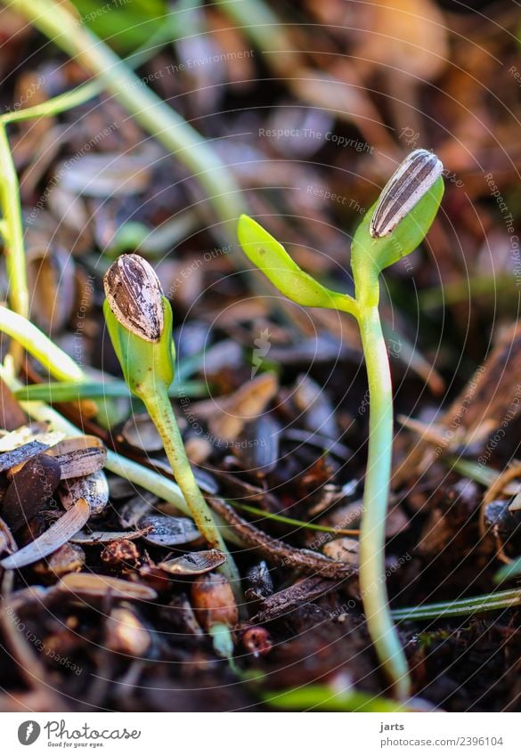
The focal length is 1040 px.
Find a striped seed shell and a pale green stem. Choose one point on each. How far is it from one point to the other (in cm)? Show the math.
Striped seed shell: pixel (135, 296), depth ≈ 12.0 cm
Pale green stem: pixel (378, 484), depth ≈ 12.3 cm
Gap across the image ≈ 3.6 cm
Depth gap = 12.3 − 12.0 = 0.3 cm
Total distance = √(gap across the image² + depth gap²) = √(3.6² + 0.3²) = 3.6 cm
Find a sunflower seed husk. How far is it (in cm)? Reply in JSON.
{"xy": [104, 587], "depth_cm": 11.9}
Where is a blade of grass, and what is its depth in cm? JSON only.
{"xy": [98, 391], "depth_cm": 14.6}
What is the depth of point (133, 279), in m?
0.120
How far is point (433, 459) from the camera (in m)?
0.152
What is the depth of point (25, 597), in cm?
11.7
